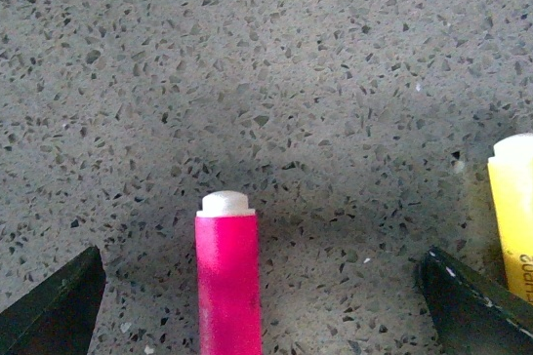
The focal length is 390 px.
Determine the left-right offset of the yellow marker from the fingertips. Right by 63mm
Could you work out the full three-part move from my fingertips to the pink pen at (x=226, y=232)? Left by 7mm, up by 14mm and back by 5mm
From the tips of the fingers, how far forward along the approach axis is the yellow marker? 7mm
